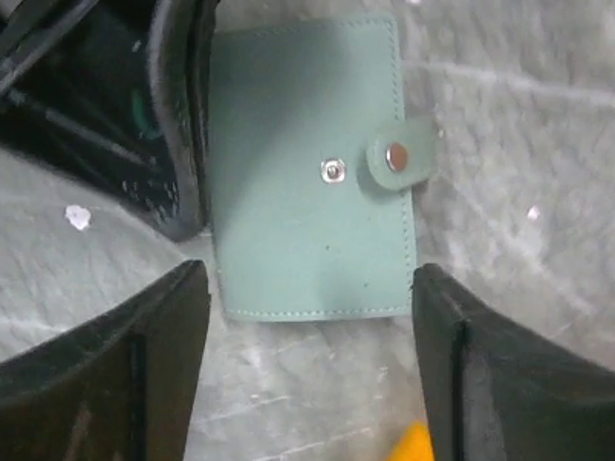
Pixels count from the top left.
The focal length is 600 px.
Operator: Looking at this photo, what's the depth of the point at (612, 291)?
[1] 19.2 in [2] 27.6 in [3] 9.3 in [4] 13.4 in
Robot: [3] 9.3 in
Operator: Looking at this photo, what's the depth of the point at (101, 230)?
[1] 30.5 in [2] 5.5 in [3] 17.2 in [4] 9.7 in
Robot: [4] 9.7 in
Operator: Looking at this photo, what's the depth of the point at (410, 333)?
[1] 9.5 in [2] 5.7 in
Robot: [1] 9.5 in
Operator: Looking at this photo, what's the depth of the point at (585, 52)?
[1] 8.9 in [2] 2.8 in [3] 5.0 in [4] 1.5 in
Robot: [1] 8.9 in
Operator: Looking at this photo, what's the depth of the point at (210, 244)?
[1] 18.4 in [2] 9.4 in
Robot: [2] 9.4 in
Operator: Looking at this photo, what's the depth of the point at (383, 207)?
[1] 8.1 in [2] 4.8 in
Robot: [1] 8.1 in
